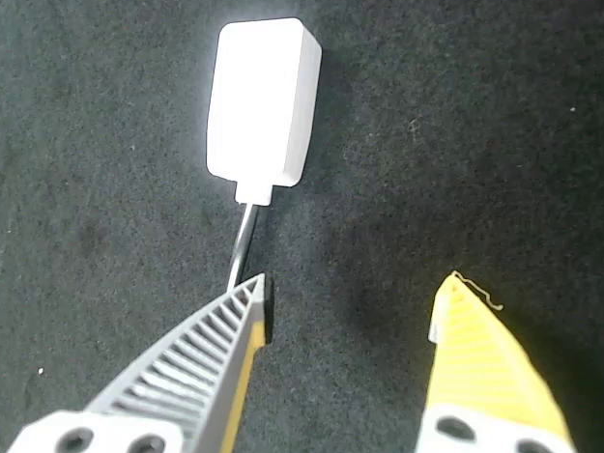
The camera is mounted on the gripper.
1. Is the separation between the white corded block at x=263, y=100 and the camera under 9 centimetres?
no
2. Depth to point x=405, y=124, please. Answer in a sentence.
I'd say 13.8 centimetres.
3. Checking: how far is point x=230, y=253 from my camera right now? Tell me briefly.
Maybe 15.8 centimetres.
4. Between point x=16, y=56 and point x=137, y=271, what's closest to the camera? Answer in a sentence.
Point x=137, y=271 is nearer the lens.
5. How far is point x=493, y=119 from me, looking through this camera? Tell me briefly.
Somewhere near 13.0 centimetres.
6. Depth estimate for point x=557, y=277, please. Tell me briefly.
Looks like 12.2 centimetres.
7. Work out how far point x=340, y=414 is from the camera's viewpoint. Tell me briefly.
Roughly 14.1 centimetres from the viewpoint.
